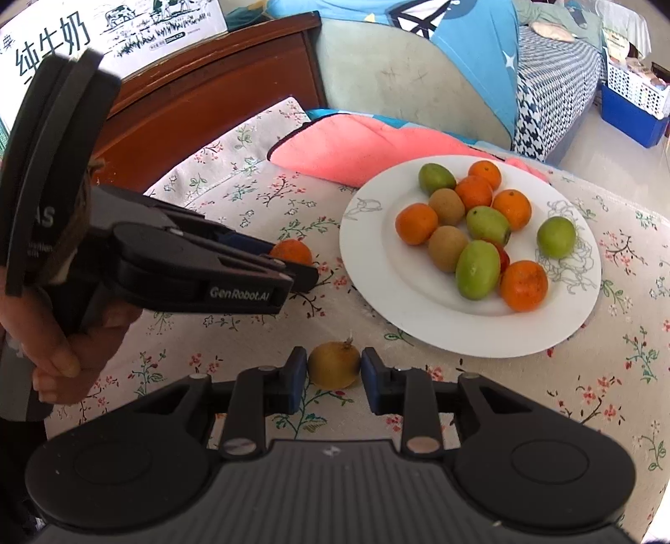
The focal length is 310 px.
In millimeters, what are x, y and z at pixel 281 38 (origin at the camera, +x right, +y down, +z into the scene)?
(-73, -363, 358)

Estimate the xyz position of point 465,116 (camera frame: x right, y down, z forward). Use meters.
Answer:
(0.173, -0.211, 0.332)

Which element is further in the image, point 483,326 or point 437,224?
point 437,224

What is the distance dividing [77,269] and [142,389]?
15.0cm

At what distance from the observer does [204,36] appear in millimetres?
321

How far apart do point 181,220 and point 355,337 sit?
0.425ft

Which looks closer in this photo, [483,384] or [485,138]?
[483,384]

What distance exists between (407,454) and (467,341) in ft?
0.402

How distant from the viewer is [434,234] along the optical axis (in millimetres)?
198

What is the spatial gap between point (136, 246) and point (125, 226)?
0.020 m

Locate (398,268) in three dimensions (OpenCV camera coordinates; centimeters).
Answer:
(4.6, -0.9, 21.0)

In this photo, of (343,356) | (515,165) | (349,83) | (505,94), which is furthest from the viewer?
(349,83)

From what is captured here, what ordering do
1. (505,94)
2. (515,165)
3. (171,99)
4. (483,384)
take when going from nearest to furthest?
(483,384) → (515,165) → (505,94) → (171,99)

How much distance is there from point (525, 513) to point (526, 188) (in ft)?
0.896

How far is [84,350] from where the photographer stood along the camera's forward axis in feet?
0.374

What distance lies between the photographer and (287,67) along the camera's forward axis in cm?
39.7

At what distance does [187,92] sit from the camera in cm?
31.8

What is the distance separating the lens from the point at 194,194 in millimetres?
359

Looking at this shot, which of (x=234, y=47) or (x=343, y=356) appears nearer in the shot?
(x=343, y=356)

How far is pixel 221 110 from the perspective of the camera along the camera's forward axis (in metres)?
0.367

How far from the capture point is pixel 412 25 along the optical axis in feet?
0.909

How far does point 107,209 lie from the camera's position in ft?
0.355

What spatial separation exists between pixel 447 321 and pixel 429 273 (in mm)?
42
